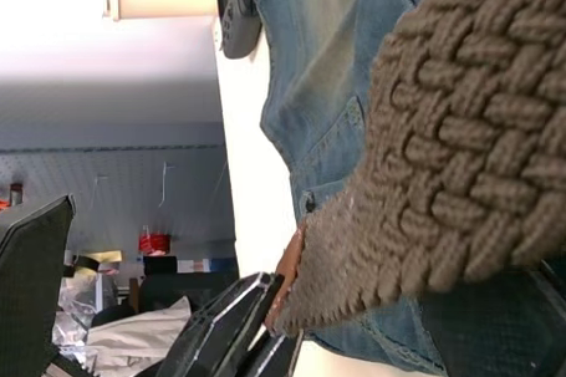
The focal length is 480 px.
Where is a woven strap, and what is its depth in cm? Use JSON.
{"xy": [489, 171], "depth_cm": 5.4}
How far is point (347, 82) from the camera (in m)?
0.346
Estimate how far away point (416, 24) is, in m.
0.064
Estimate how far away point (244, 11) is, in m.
0.538
